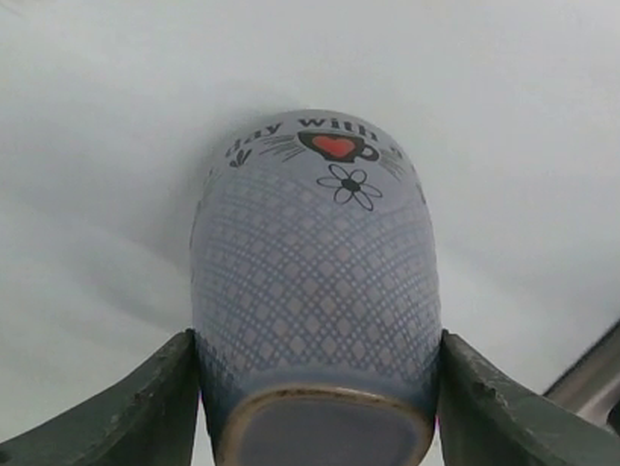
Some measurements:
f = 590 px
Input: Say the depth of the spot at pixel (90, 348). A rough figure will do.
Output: 0.22 m
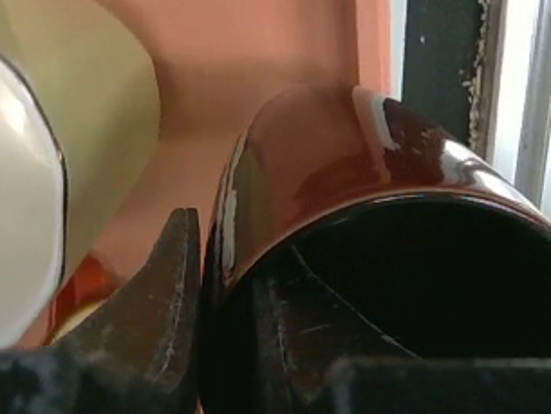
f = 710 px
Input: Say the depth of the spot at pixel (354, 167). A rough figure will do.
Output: 0.12 m
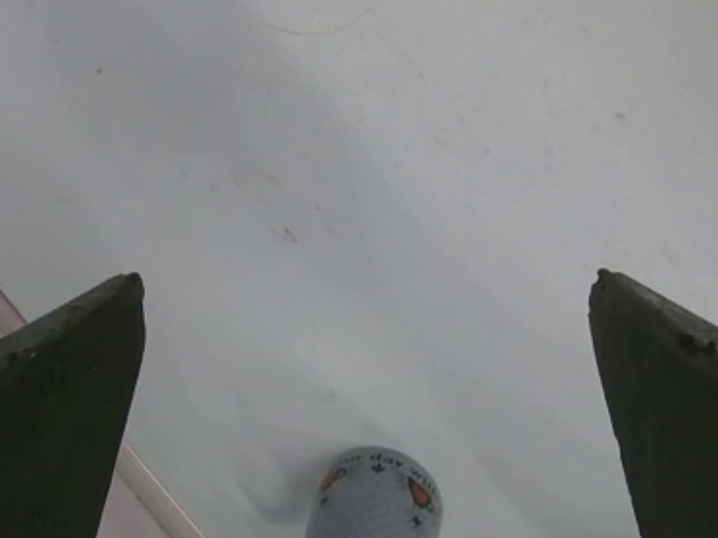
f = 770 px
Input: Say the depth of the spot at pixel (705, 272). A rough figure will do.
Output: 0.35 m
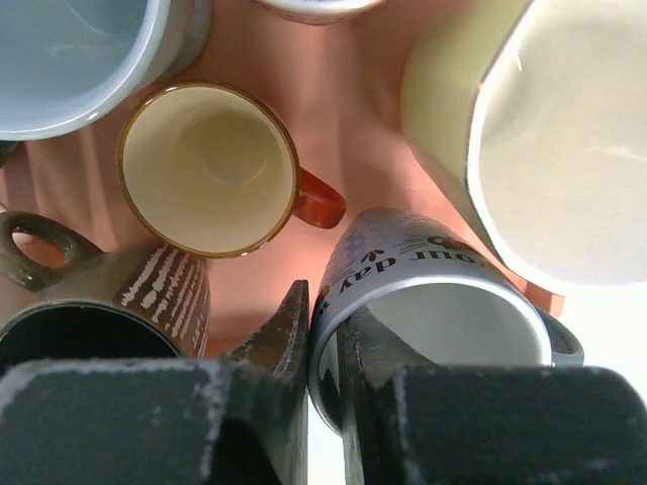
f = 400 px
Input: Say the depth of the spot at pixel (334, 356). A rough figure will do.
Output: 0.12 m
